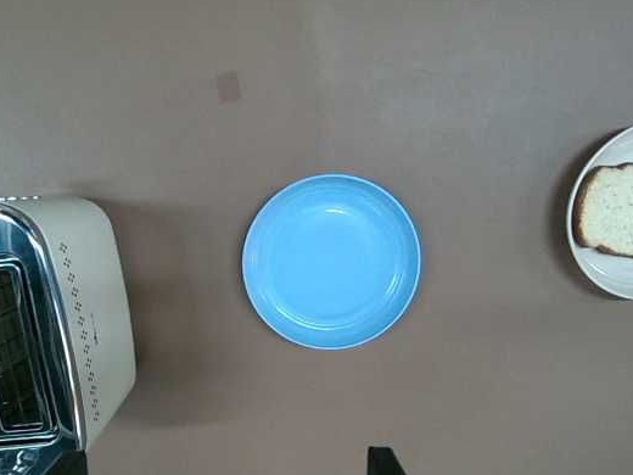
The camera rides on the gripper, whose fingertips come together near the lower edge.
Question: Looking down the gripper's axis, how far ahead of the tips is the toaster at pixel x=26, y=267?
Answer: 8.5 in

Question: Sideways adjustment for the blue plate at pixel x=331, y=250?
Answer: 3.6 in to the right

Question: How far must I push the gripper forward so the fingertips line up with the blue plate?
Answer: 15.0 in

Question: From the wrist camera, does the toaster show up left or right of the gripper?
Answer: Left

Question: How much up or down, in gripper terms, separates the jaws' aim from the toaster?
Answer: 2.1 in up

